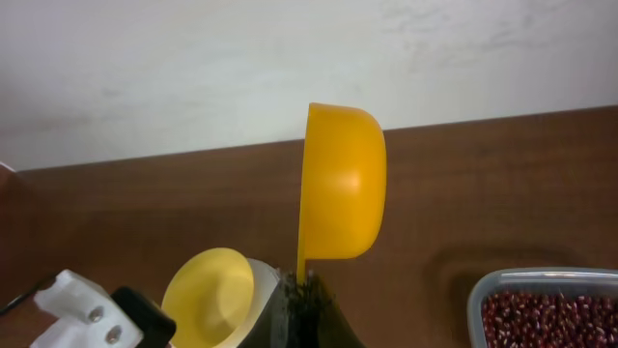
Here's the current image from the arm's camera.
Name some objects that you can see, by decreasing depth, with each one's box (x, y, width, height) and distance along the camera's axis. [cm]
1. yellow bowl: [162, 248, 92, 100]; 40.7 cm
2. metal tray: [467, 268, 151, 80]; 28.6 cm
3. yellow bowl: [298, 103, 88, 171]; 9.8 cm

